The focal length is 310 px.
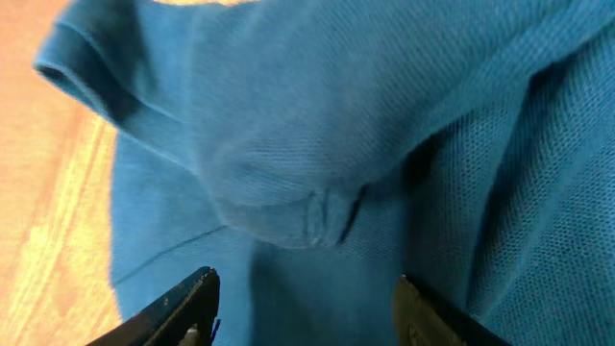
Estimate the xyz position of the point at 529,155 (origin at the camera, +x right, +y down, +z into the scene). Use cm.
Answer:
(5.6, -0.5, 7.9)

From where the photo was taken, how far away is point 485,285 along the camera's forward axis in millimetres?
87

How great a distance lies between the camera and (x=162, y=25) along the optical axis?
0.145 m

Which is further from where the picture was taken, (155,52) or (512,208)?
(155,52)

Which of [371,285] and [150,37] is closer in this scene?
[371,285]

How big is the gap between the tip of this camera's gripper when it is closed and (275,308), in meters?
0.039

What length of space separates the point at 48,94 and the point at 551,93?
24.8cm

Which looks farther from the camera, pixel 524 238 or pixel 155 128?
pixel 155 128

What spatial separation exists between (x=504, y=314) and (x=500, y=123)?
54 millimetres

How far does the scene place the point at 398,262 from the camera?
10.2 centimetres

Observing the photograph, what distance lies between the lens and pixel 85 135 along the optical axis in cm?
20.6

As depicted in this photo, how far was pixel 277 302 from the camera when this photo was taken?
126mm

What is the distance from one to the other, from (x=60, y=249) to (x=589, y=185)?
11.94 inches

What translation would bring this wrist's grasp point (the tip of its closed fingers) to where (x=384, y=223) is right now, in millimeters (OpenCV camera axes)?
(26, -17, 7)

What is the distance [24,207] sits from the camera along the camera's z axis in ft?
0.767

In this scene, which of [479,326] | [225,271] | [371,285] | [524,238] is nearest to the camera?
[479,326]

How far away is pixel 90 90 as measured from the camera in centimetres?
12.9

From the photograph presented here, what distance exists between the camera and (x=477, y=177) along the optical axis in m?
0.083

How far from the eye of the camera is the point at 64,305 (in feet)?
0.760

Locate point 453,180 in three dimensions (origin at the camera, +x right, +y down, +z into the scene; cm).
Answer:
(3.9, 0.2, 8.5)

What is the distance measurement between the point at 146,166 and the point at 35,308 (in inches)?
8.60

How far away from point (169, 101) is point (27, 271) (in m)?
0.241

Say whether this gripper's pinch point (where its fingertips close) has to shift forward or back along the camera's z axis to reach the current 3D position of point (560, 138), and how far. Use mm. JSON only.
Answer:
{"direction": "back", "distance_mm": 21}

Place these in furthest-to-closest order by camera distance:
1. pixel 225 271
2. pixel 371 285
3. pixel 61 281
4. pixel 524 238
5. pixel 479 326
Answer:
pixel 61 281 → pixel 225 271 → pixel 371 285 → pixel 524 238 → pixel 479 326

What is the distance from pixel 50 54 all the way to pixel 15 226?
197 mm

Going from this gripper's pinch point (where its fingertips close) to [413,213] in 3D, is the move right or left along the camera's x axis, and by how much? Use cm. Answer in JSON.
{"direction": "right", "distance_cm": 3.3}

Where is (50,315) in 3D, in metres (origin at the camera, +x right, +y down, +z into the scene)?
(-0.204, 0.112, 0.244)
